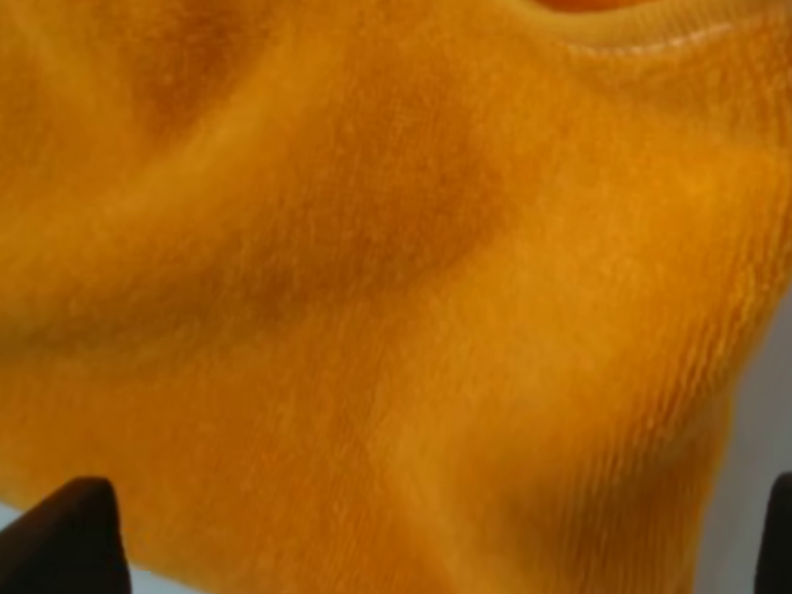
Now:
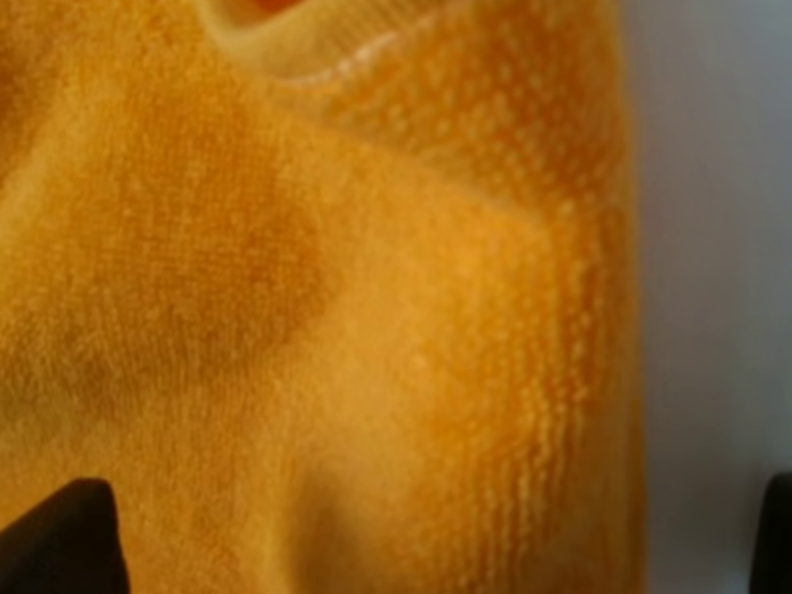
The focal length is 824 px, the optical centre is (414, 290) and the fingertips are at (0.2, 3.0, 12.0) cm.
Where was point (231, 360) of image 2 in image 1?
[395, 280]
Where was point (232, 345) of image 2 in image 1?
[401, 267]
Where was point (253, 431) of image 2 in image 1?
[402, 341]
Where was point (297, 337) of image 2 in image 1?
[462, 262]
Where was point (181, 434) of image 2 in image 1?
[333, 343]
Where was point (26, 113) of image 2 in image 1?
[232, 64]
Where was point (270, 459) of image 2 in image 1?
[417, 362]
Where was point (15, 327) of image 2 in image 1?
[220, 241]
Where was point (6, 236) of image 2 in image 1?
[214, 165]
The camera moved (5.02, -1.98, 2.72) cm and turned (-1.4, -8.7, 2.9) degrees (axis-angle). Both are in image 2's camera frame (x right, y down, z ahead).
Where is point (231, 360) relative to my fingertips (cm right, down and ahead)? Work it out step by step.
In image 1: (395, 280)
Lens distortion: small
Without the rotation = (395, 280) rotated by (1.4, 8.7, -2.9) degrees = (520, 257)
Parallax in x = 520 − 231 = 289 px
Pixels from centre = 520 − 414 = 106 px
Depth = (focal length × move right − pixels from centre × move ahead) ÷ parallax = (824 × 5.02 − 106 × 2.72) ÷ 289 = (4136.48 − 288.32) ÷ 289 = 3848.16 ÷ 289 = 13.3 cm
Right of the camera = (x − centre x) × depth ÷ focal length = (231 − 414) × 13.3 ÷ 824 = -3.0 cm
Down from the camera = (y − centre y) × depth ÷ focal length = (360 − 290) × 13.3 ÷ 824 = 1.1 cm
From the fingertips = (right, down, depth) − fingertips = (-3.0, 1.1, 13.3) − (0.2, 3.0, 12.0) = (-3.2, -1.9, 1.3) cm
Between the fingers? no
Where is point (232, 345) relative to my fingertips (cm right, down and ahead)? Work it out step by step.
In image 1: (401, 267)
Lens distortion: small
Without the rotation = (401, 267) rotated by (1.4, 8.7, -2.9) degrees = (525, 244)
Parallax in x = 525 − 232 = 293 px
Pixels from centre = 525 − 414 = 111 px
Depth = (focal length × move right − pixels from centre × move ahead) ÷ parallax = (824 × 5.02 − 111 × 2.72) ÷ 293 = (4136.48 − 301.92) ÷ 293 = 3834.56 ÷ 293 = 13.1 cm
Right of the camera = (x − centre x) × depth ÷ focal length = (232 − 414) × 13.1 ÷ 824 = -2.9 cm
Down from the camera = (y − centre y) × depth ÷ focal length = (345 − 290) × 13.1 ÷ 824 = 0.9 cm
From the fingertips = (right, down, depth) − fingertips = (-2.9, 0.9, 13.1) − (0.2, 3.0, 12.0) = (-3.1, -2.1, 1.1) cm
Between the fingers? no
